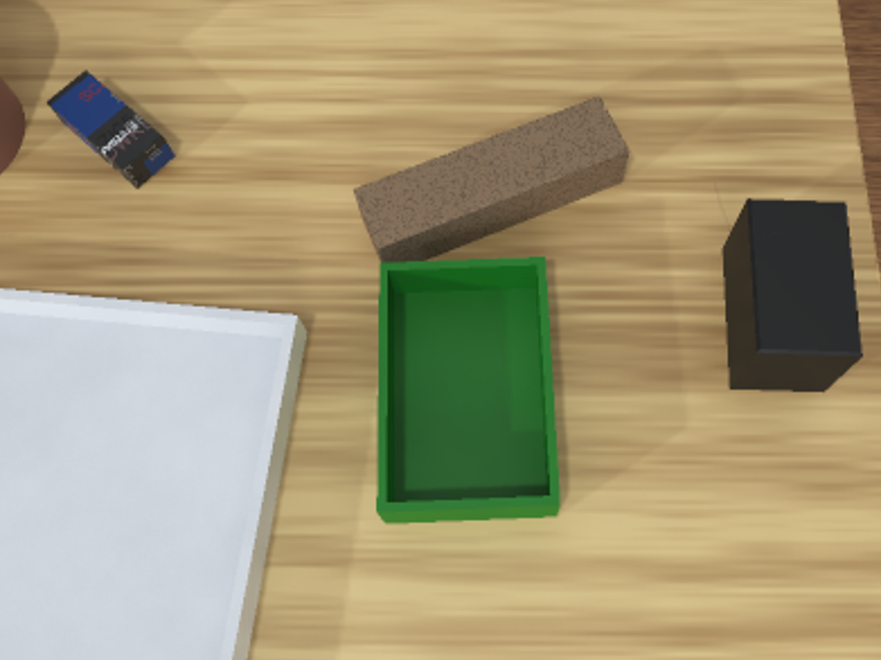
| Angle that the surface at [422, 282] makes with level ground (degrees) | 88 |
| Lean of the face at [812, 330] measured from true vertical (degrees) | 90 |
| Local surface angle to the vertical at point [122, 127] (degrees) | 90 |
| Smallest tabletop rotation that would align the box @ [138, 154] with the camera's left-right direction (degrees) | 43 |
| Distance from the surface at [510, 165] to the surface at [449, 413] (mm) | 113 |
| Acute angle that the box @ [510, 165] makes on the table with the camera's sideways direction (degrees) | 22 |
